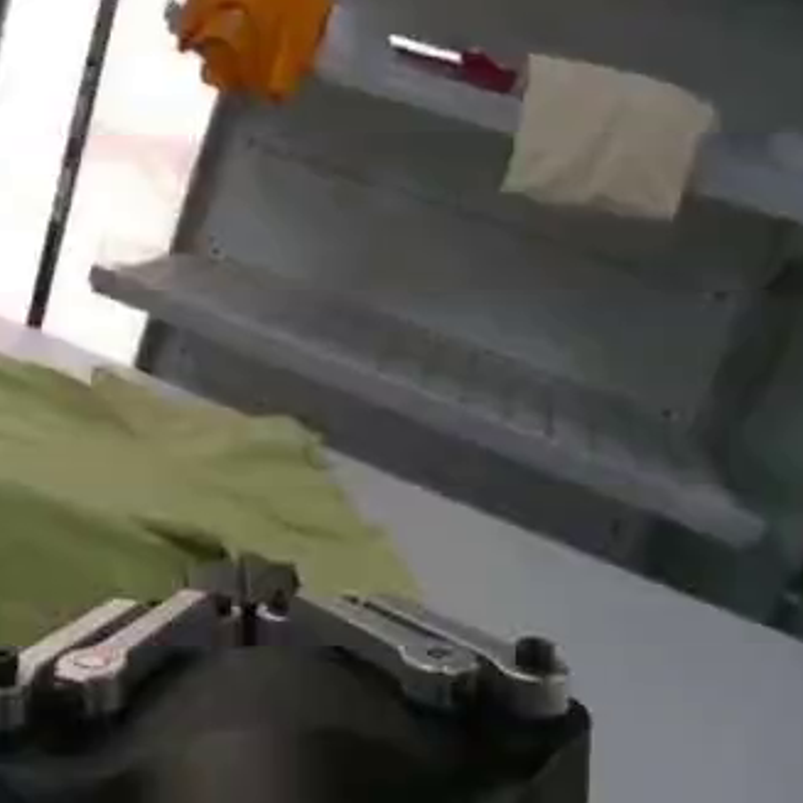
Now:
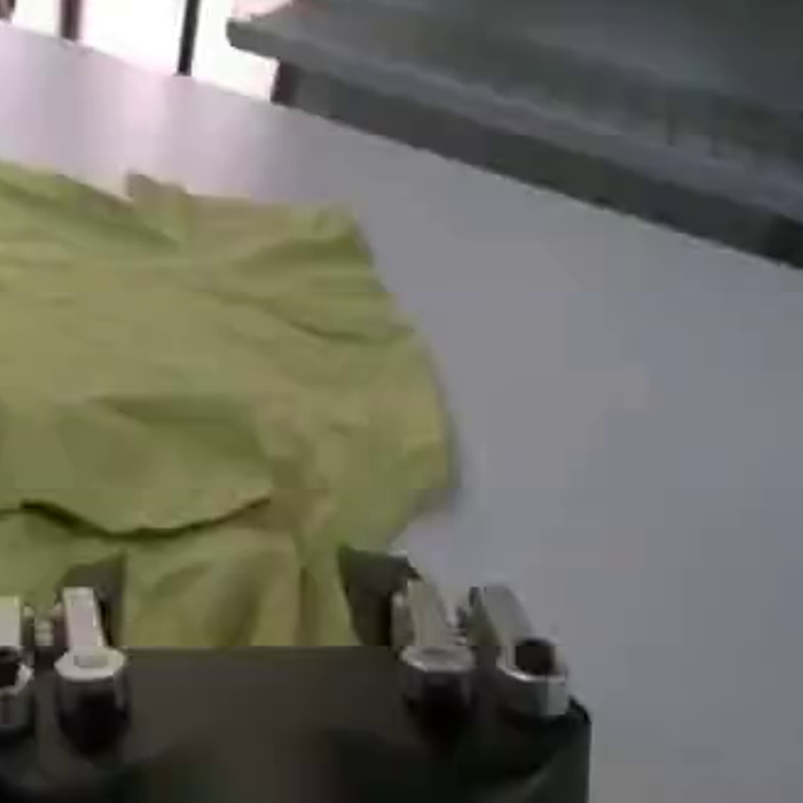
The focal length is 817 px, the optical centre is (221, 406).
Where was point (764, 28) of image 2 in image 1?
[622, 329]
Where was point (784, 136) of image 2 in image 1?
[652, 433]
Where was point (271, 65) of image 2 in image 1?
[141, 320]
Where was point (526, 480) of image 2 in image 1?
out of view
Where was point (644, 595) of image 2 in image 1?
out of view
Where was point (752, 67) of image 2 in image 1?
[614, 364]
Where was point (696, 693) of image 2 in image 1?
out of view
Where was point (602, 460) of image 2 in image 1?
out of view
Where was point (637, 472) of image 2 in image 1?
out of view
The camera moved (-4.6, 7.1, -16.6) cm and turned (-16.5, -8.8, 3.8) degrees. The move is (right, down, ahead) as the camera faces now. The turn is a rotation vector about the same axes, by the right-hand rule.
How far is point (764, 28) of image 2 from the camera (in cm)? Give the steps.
Same point in image 1: (622, 329)
Lens distortion: too large to triangulate
Depth by eye ≈ 122.9 cm
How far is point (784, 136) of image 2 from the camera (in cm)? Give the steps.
Same point in image 1: (652, 433)
Lens distortion: too large to triangulate
Depth by eye ≈ 118.7 cm
